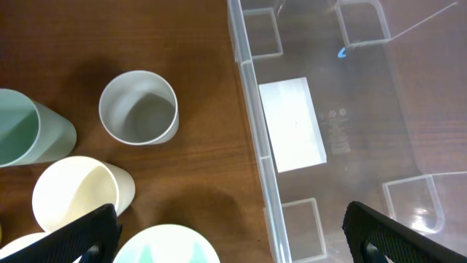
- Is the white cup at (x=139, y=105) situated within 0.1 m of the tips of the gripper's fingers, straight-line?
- no
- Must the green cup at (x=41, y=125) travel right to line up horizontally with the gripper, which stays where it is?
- yes
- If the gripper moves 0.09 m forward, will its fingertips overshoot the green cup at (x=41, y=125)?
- no
